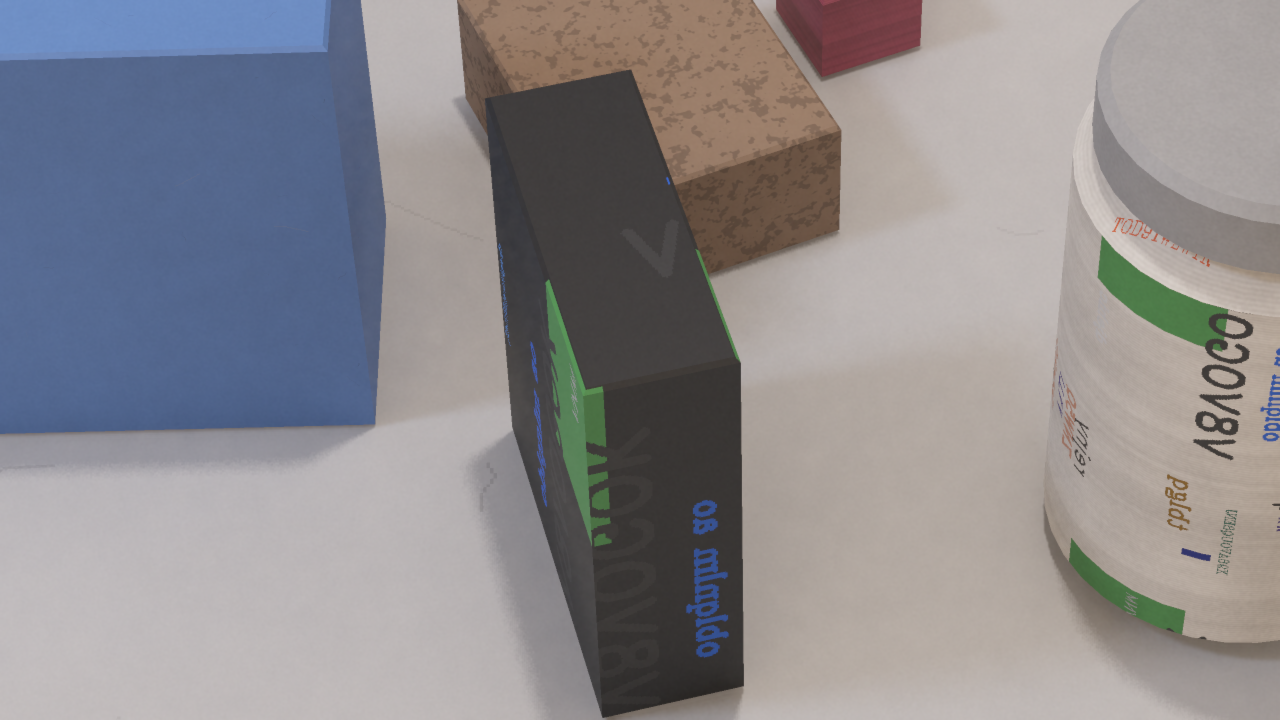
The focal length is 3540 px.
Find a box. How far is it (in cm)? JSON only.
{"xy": [620, 390], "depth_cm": 55.5}
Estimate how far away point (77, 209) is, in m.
0.621
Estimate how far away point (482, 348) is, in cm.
67.8
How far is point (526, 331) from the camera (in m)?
0.610
